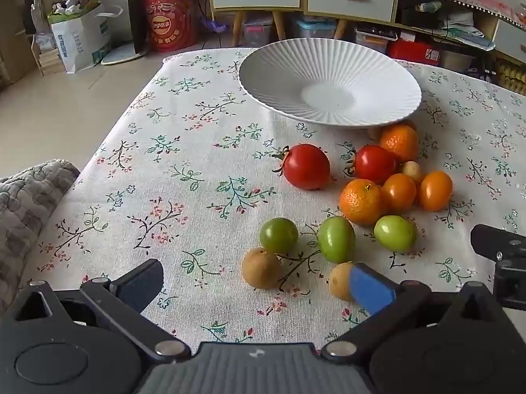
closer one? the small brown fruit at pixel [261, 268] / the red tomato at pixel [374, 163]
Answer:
Should be the small brown fruit.
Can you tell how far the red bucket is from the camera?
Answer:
Roughly 1.067 meters from the viewpoint.
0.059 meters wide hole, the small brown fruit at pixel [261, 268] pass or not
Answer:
yes
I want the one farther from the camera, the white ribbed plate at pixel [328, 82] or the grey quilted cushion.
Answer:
The farther one is the white ribbed plate.
